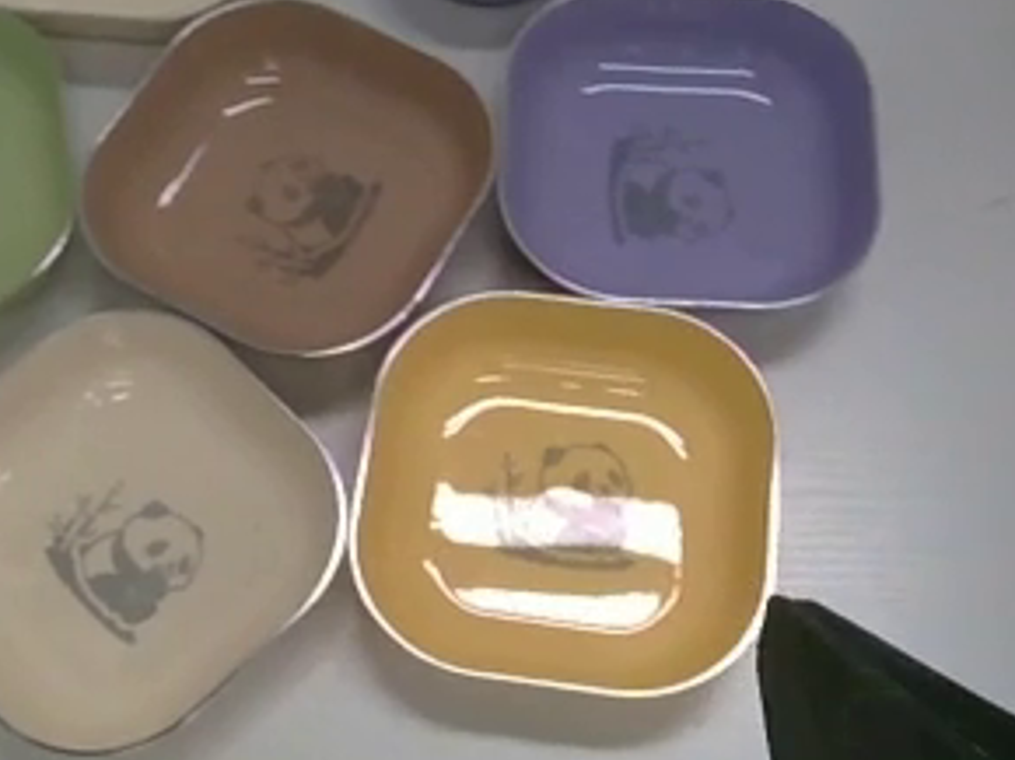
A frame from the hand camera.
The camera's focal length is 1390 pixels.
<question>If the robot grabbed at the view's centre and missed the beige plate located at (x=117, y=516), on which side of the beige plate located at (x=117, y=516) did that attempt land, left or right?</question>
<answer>right</answer>
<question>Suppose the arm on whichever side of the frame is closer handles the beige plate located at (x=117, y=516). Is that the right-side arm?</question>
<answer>no</answer>
